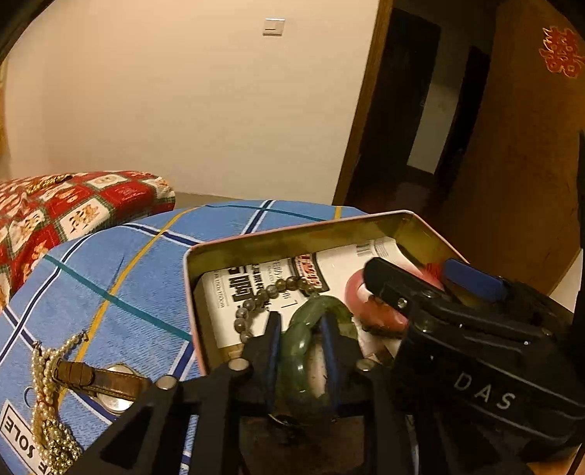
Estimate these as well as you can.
Q: I want the one farther from the camera, pixel column 481, row 154 or pixel column 375, row 180.
A: pixel column 375, row 180
Q: I want the one farther from the camera, pixel column 386, row 101 or pixel column 227, row 293.
A: pixel column 386, row 101
Q: I want the one farther from the camera, pixel column 434, row 313 or pixel column 200, row 286.
A: pixel column 200, row 286
Q: What depth would a depth sensor at the camera report for pixel column 220, row 133? Measure in inches. Just the number.
A: 43.1
